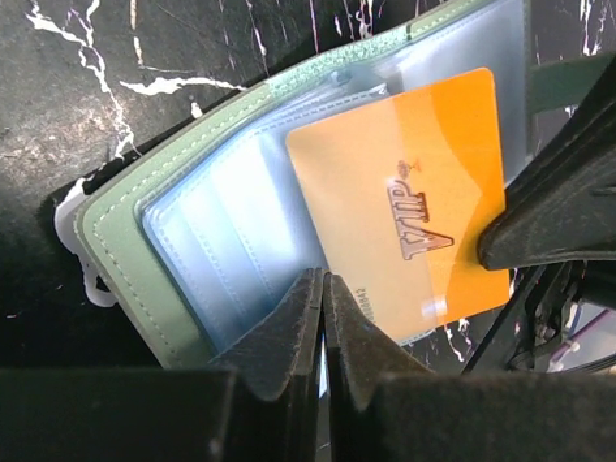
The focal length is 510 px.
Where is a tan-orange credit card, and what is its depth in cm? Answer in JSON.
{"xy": [399, 175], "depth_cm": 13.8}
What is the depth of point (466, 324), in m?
0.272
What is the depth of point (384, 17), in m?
0.160
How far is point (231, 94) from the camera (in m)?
0.122
